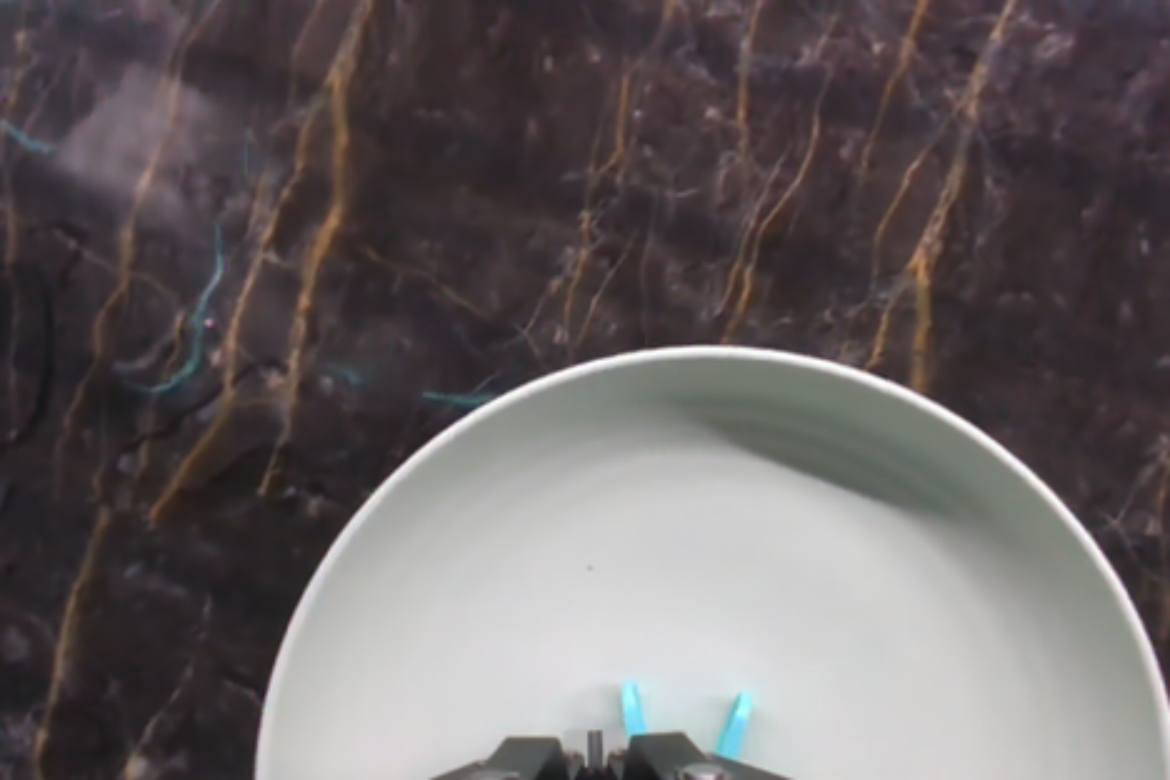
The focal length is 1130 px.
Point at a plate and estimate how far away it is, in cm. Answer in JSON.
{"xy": [711, 523], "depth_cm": 26.6}
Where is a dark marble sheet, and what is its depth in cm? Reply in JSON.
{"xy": [1043, 203], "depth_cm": 26.3}
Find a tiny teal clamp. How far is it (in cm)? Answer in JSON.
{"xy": [733, 723], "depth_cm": 26.5}
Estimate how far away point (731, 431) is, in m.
0.258
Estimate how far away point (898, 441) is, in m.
0.248
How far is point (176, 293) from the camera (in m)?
0.274
